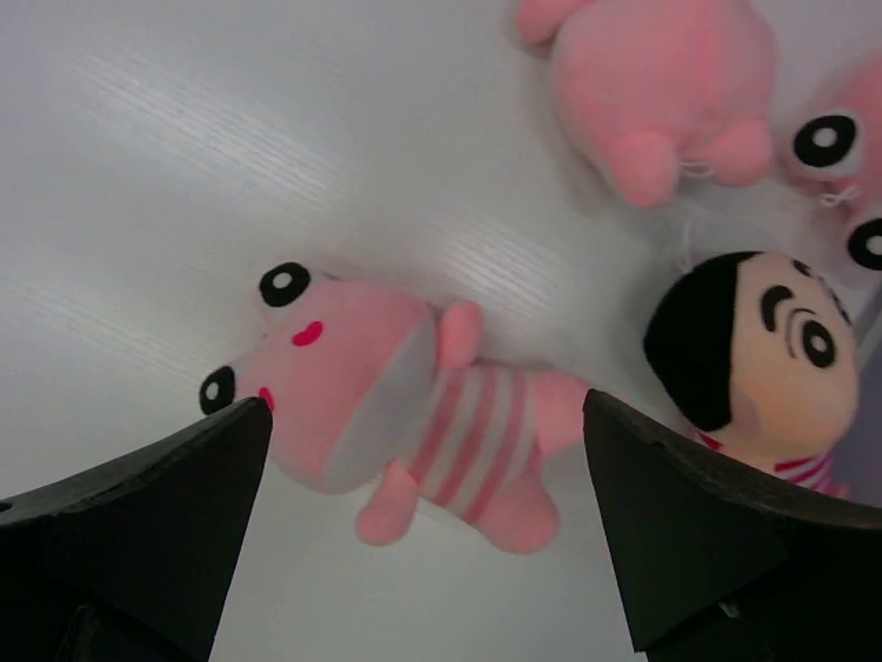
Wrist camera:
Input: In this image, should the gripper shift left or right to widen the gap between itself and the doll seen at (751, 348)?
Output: left
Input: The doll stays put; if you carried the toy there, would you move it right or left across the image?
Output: right
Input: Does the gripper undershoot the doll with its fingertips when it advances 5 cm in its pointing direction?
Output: yep
